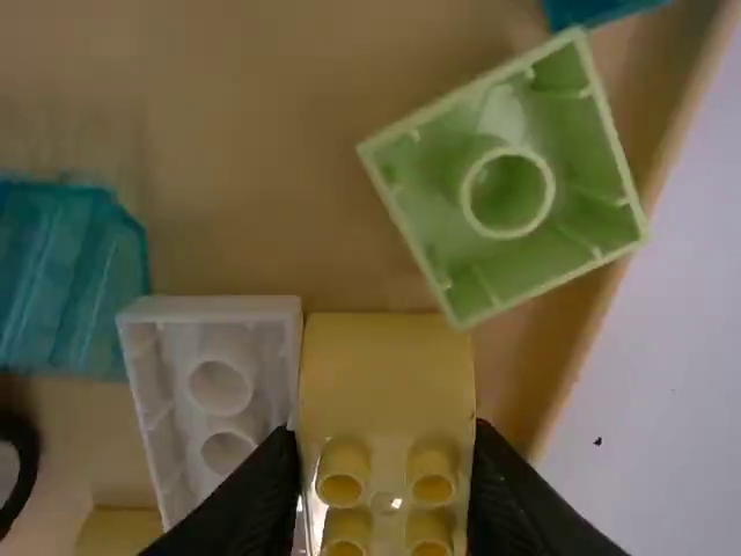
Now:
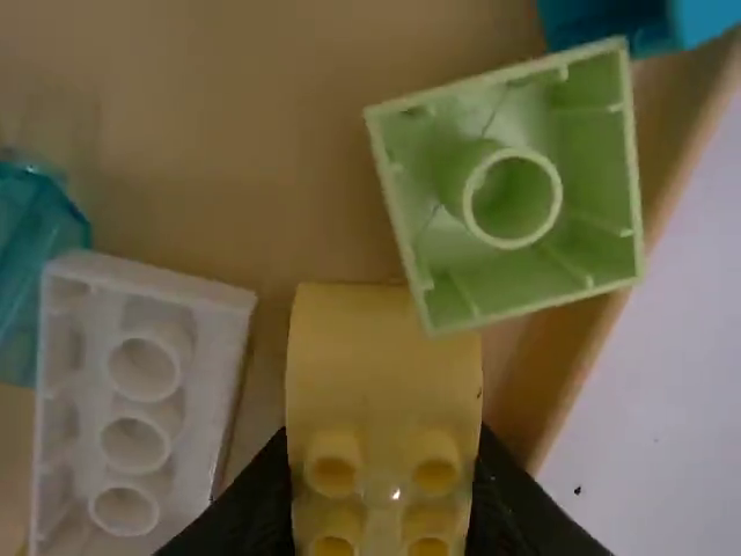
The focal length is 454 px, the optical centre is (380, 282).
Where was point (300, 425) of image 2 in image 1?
moved
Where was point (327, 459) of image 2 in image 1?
moved
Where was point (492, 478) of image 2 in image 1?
on the gripper
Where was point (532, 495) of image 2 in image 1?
on the gripper
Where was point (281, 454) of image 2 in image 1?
on the gripper
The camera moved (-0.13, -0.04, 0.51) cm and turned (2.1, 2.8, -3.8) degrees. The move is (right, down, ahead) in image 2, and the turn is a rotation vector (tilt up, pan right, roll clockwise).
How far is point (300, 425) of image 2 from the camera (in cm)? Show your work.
Match in image 1: it moved, so can't triangulate
Depth: about 7.1 cm
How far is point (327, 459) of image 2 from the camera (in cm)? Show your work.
Match in image 1: it moved, so can't triangulate
Depth: about 7.0 cm
